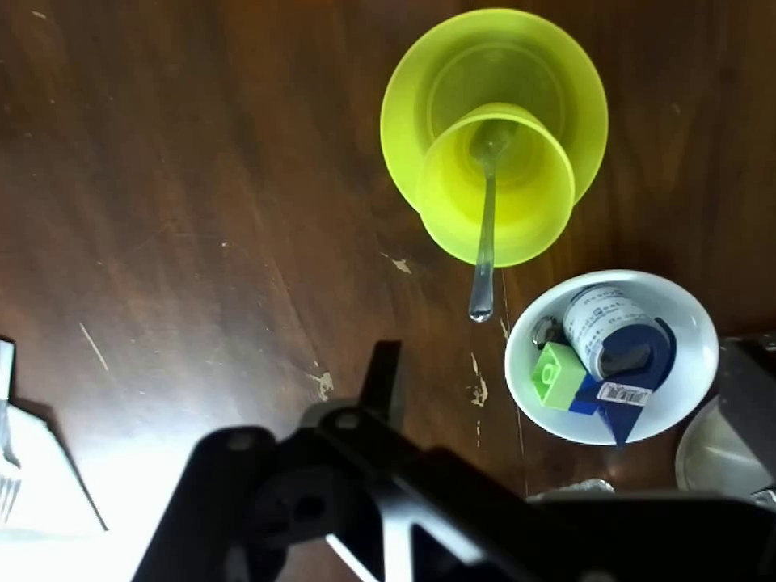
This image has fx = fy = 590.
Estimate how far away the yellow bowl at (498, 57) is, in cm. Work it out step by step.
Actual span ≈ 12.6 cm
Edge pixels: (381, 112), (605, 101)
Span in the image = √((605 − 381)² + (112 − 101)²) = 224 px
Depth = focal length × actual span ÷ span in the image = 590 × 12.6 ÷ 224 = 33.2 cm
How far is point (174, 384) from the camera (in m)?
0.483
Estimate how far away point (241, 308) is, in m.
0.442
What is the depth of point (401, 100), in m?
0.336
